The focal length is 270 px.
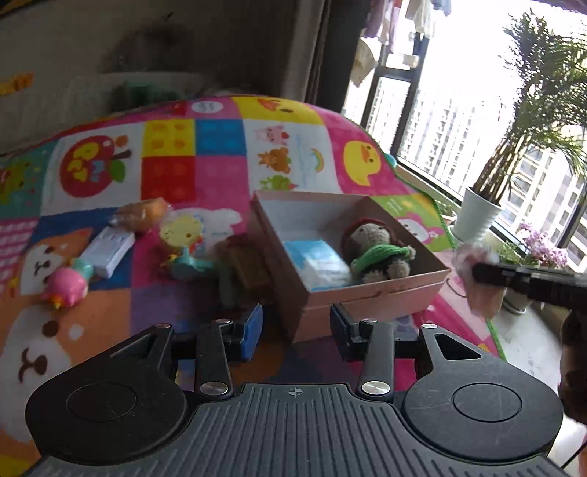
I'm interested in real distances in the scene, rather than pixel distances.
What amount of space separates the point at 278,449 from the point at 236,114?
59.6 centimetres

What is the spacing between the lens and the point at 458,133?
2037 millimetres

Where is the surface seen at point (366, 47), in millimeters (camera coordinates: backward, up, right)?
(-1292, 1160, 429)

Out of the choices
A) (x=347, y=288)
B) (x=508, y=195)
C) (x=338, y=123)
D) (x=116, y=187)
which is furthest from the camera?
(x=508, y=195)

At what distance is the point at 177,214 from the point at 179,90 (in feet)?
2.649

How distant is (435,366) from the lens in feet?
0.216

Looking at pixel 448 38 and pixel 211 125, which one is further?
pixel 448 38

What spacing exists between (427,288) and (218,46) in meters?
1.339

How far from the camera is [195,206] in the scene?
43.2cm

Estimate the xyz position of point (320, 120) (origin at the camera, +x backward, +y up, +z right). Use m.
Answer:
(-0.615, 0.295, 0.062)

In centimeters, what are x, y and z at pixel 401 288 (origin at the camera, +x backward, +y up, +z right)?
(-27.0, -4.8, 11.2)

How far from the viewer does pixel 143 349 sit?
78mm

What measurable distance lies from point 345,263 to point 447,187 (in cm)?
235.2

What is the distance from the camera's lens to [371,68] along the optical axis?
1.386 metres

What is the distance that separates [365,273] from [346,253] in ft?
0.155

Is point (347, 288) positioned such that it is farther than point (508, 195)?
No

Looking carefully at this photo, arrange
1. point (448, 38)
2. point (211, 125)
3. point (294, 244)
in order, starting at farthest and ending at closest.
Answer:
point (448, 38) > point (211, 125) > point (294, 244)

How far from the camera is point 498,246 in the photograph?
1.634 metres

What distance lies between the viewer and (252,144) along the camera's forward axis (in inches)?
20.28

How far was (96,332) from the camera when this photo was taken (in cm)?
20.2

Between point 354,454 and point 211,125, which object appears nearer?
point 354,454

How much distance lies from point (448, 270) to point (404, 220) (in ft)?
0.856

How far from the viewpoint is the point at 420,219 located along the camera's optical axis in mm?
555
